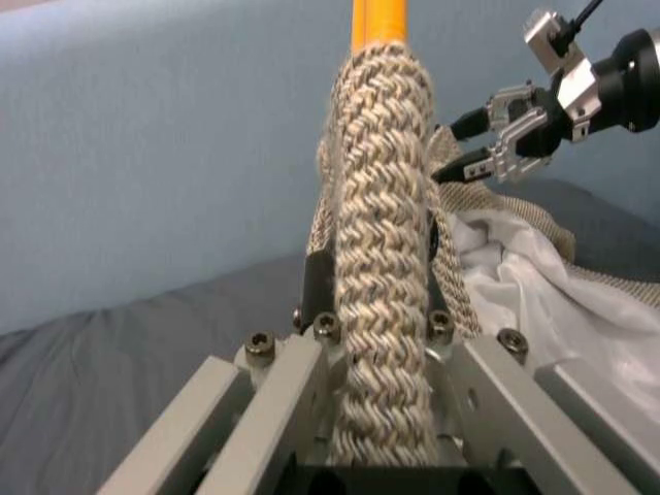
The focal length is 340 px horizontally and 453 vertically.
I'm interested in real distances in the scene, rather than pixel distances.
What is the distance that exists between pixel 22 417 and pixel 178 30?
0.454m

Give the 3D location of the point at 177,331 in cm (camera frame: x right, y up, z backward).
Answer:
(-24.1, -10.0, -53.8)

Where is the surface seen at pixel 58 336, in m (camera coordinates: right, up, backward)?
(-0.445, -0.108, -0.548)

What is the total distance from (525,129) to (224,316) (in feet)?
1.538

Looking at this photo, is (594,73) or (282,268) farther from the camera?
(282,268)

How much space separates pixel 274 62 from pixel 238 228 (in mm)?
241

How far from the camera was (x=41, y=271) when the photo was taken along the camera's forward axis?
1.896ft

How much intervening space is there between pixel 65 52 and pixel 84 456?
0.409 meters

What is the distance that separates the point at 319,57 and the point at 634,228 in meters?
0.567

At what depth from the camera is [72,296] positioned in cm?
61.0

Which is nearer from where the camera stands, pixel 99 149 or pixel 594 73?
pixel 594 73

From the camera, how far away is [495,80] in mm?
631

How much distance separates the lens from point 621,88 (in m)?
0.312

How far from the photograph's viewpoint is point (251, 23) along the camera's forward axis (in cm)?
51.7

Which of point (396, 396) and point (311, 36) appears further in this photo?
point (311, 36)

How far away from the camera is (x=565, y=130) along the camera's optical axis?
334 mm

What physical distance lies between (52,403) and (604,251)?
0.825 m

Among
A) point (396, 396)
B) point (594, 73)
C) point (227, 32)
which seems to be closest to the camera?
point (396, 396)

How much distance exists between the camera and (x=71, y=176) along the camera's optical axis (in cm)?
53.2

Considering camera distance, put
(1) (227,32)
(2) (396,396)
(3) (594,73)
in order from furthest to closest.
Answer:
(1) (227,32)
(3) (594,73)
(2) (396,396)

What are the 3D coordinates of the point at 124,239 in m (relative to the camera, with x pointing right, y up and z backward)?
(-0.364, 0.013, -0.597)

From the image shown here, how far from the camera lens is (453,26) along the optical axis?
578 mm

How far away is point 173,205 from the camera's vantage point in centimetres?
59.7
